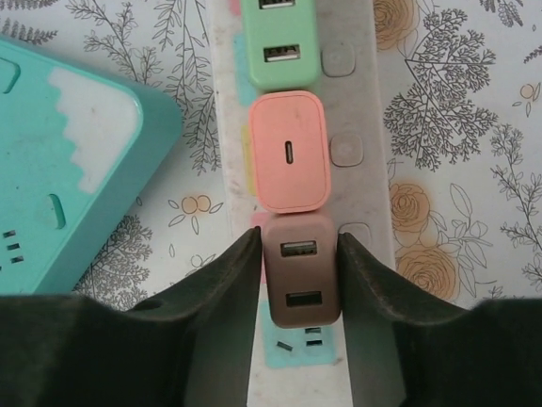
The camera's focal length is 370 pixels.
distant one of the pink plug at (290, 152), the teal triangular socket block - The teal triangular socket block
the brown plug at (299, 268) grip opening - 0.025 meters
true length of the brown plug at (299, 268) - 0.040 meters
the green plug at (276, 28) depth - 0.125 meters
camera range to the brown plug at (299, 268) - 0.128 meters
